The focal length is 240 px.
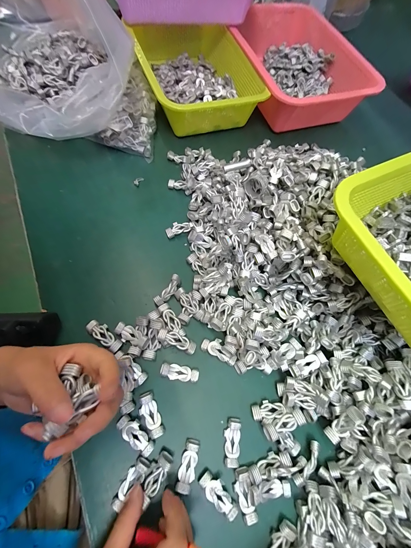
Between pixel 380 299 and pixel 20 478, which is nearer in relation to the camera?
pixel 380 299

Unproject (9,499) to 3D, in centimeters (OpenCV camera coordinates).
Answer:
(-20.2, 23.2, 24.6)

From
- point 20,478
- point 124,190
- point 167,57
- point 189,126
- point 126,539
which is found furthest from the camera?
point 167,57

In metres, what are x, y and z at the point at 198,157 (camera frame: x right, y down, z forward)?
(-0.012, -0.197, 0.406)

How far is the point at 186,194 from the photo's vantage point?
1.237ft

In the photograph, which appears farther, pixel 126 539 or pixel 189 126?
pixel 189 126

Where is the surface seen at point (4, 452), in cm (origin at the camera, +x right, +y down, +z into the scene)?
(-22.1, 19.6, 26.3)

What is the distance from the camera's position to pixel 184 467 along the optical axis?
0.774 ft

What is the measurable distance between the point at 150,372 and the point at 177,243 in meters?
0.173

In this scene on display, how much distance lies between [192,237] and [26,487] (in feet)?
1.113

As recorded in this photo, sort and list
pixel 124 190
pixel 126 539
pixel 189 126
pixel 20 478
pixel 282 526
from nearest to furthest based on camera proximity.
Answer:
pixel 126 539, pixel 282 526, pixel 20 478, pixel 124 190, pixel 189 126

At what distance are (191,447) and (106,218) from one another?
307mm

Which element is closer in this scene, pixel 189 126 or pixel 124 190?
pixel 124 190

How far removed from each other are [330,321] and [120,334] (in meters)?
0.255

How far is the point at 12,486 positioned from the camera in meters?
0.254

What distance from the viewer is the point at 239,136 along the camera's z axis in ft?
1.526

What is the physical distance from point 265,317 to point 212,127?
34.4 cm

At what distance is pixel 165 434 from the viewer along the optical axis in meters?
0.248

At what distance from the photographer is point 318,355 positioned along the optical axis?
27.3cm

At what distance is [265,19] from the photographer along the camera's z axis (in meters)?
0.536

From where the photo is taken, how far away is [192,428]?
9.99 inches

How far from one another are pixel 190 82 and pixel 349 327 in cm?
48.6

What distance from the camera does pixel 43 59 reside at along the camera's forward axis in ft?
1.199
